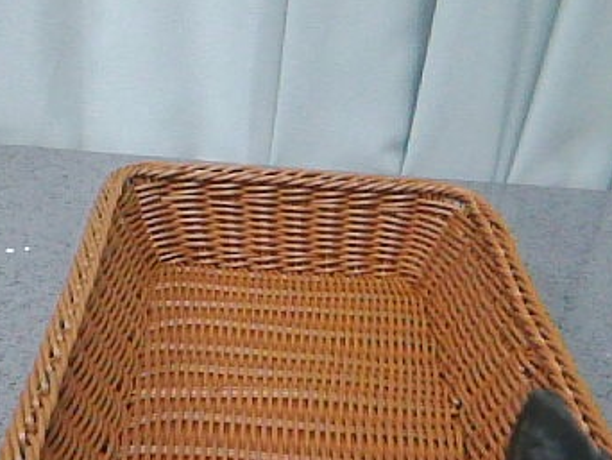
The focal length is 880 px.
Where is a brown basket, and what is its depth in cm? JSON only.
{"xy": [289, 367], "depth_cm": 48.0}
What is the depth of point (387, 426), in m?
0.444
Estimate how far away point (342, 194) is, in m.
0.560
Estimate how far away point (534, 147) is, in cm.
75.3
